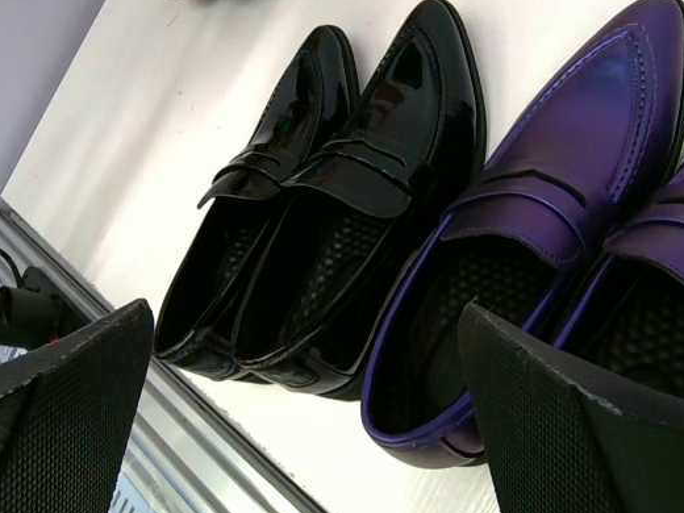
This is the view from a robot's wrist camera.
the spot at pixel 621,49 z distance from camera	11.2 inches
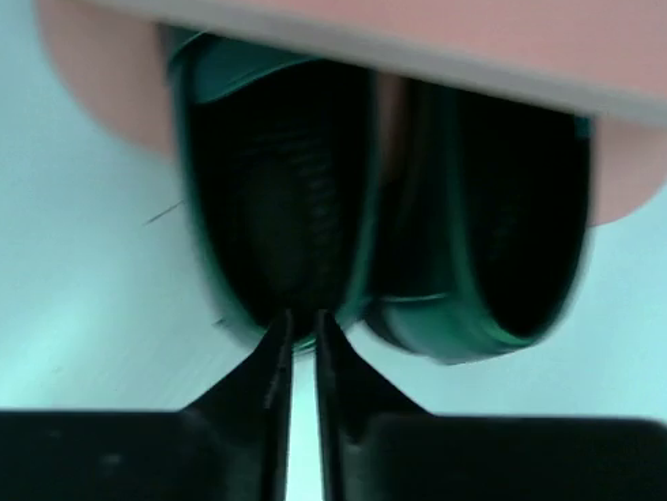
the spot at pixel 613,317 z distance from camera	14.3 inches
